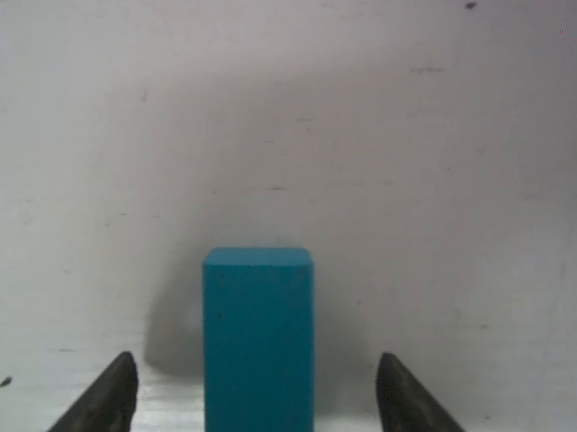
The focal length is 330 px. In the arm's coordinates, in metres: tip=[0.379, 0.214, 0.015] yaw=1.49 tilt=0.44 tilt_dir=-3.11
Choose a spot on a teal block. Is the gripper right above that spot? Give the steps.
Teal block: pixel (258, 349)
Spot straight below the gripper: (251, 372)
Error right in the image ≈ 0.002 m
Error up in the image ≈ 0.009 m
Image right, in the arm's axes = (cos(yaw), sin(yaw)) = (cos(1.49), sin(1.49)) = (0.081, 0.997)
Image up, in the arm's axes = (-sin(yaw), cos(yaw)) = (-0.997, 0.081)
Move = error right × image right + error up × image up = 0.002 × (0.081, 0.997) + 0.009 × (-0.997, 0.081) = (-0.009, 0.003) m
Target = tip + move = (0.379, 0.214) + (-0.009, 0.003) = (0.370, 0.217) m
Length of the move = √((-0.009)² + 0.003²) = 0.009 m
Lined up (within 0.02 m)? 0.009 < 0.02, so yes
